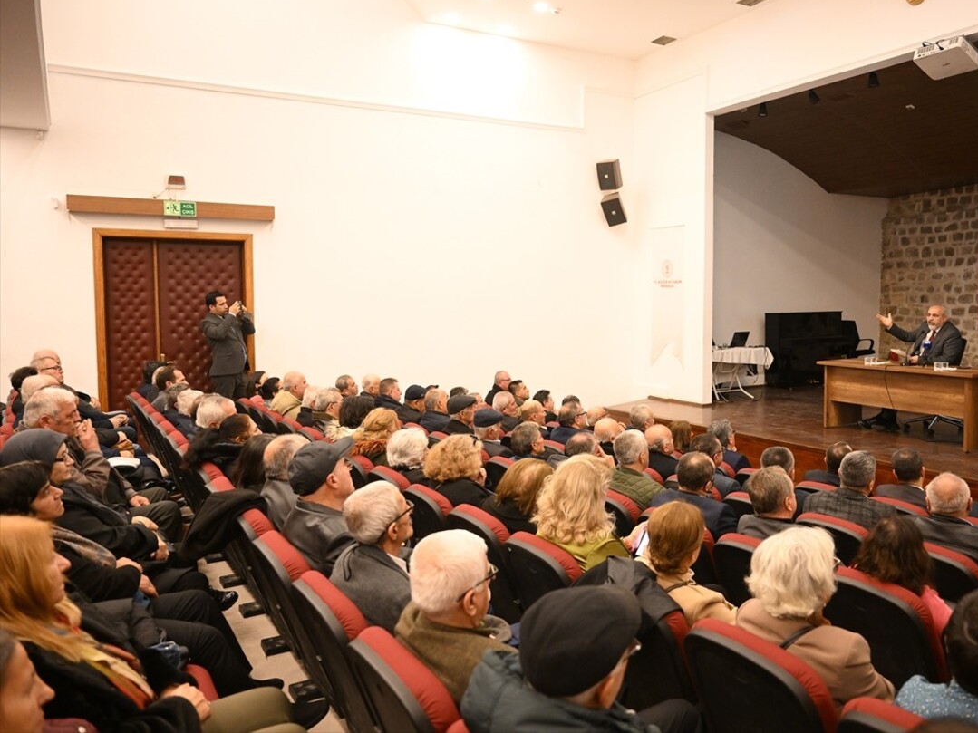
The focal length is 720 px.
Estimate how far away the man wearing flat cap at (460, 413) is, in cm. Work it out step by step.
Endpoints: (461, 393), (460, 434)
Physical span ~ 31.1 cm
Span in pixels = sqrt((461 - 460)**2 + (434 - 393)**2) = 41 px
Depth = focal length * physical span / span in pixels = 720 * 31.1 / 41 = 546.1 cm
